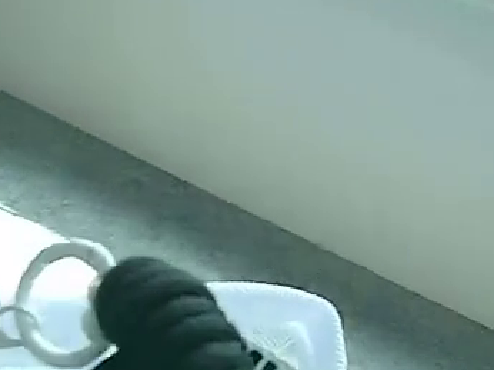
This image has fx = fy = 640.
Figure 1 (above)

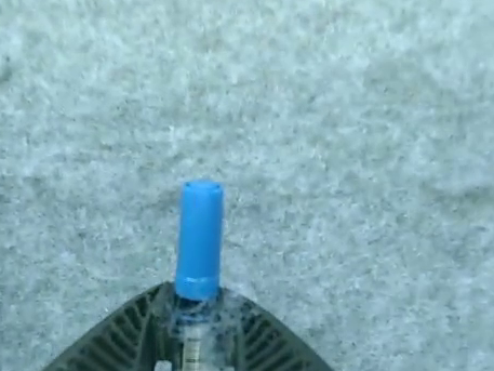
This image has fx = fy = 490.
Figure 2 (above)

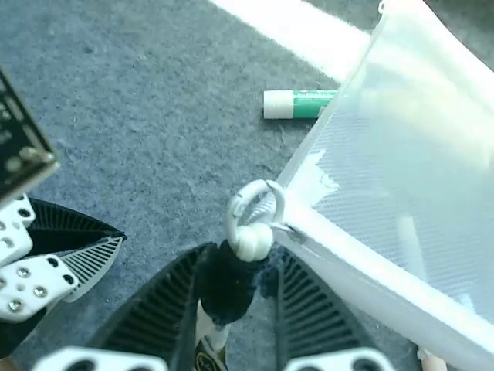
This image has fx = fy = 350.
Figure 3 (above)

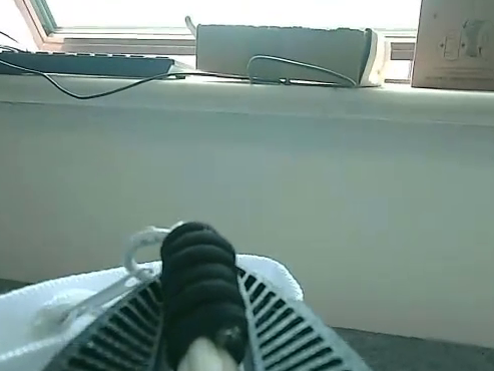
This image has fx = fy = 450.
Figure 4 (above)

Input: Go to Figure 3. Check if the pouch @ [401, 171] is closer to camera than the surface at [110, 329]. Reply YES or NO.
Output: NO
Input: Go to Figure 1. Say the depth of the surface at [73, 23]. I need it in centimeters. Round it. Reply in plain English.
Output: That's 61 cm.
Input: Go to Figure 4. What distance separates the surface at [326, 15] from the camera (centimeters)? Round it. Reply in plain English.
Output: It's roughly 76 cm from the lens.
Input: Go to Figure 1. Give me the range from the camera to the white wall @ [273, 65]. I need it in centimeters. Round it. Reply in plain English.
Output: 54 cm, roughly.
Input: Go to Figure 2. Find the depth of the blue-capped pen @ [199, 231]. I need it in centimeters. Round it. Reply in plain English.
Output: Looks like 11 cm.
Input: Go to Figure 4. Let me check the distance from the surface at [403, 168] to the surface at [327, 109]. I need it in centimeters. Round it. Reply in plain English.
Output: Looks like 10 cm.
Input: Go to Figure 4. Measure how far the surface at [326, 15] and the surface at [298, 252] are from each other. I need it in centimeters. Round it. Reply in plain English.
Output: Looks like 45 cm.
